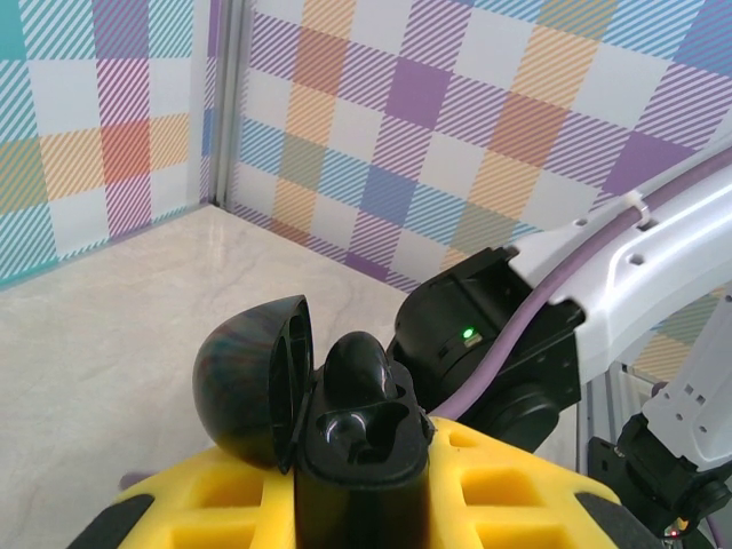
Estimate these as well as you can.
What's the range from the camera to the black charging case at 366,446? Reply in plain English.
Measured from the camera, the black charging case at 366,446 is 7.2 cm away.
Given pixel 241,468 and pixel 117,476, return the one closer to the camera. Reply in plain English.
In this photo, of pixel 241,468 and pixel 117,476, the one closer to the camera is pixel 241,468.
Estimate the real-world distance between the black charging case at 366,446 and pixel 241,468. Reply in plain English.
The estimated distance from pixel 241,468 to the black charging case at 366,446 is 2.0 cm.
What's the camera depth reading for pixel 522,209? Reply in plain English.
The camera sees pixel 522,209 at a depth of 70.8 cm.
